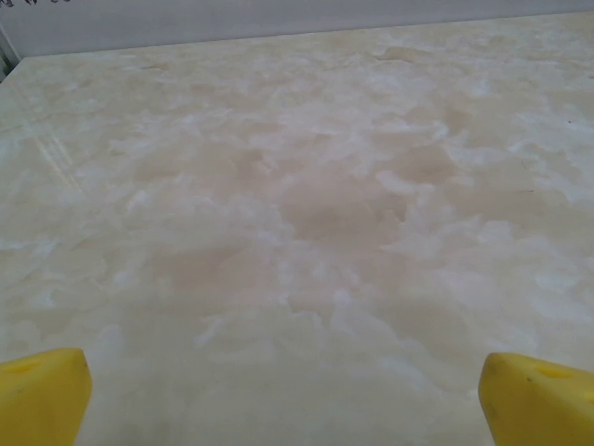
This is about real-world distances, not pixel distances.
Point (250, 137) and point (278, 204) are 70 mm apart.
Measured from the camera, point (250, 137) is 277 mm away.
Of point (442, 47) and point (278, 204), the one in front from the camera's view is point (278, 204).
The camera sees point (137, 258) at a depth of 211 mm.
Of point (579, 420) and point (255, 356), the one nearer the lens is point (579, 420).
The camera is separated from point (544, 96) by 288 mm.
The vector from point (137, 258) to point (255, 356) has a length of 88 mm.
